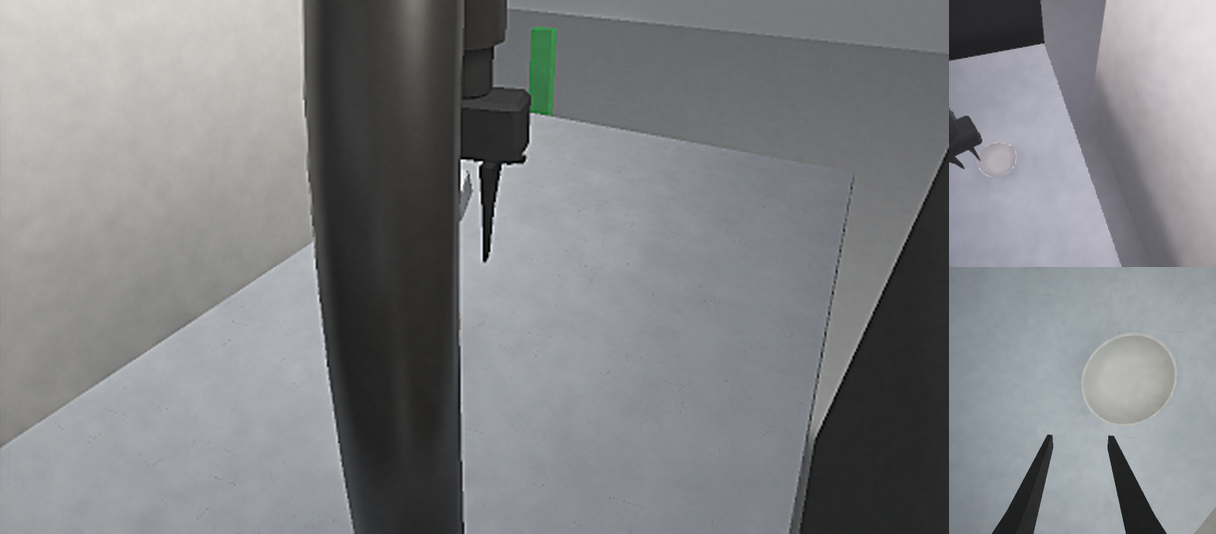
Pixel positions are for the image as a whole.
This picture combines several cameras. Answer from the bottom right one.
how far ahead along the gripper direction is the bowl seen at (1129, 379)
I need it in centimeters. Approx. 11.2 cm.
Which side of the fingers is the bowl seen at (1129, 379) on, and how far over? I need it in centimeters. Right by 6.6 cm.
